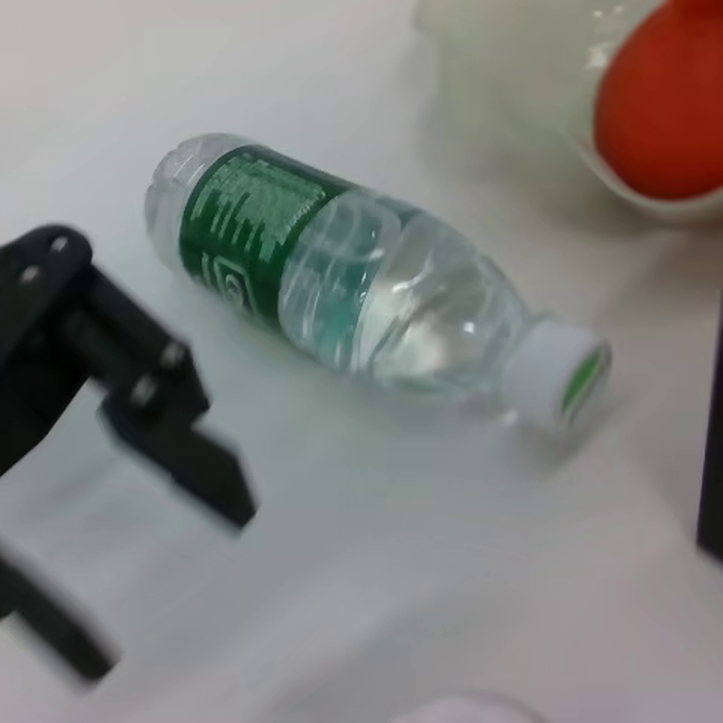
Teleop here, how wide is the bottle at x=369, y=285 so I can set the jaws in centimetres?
5.8 cm

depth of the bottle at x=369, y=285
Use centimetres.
28.2 cm

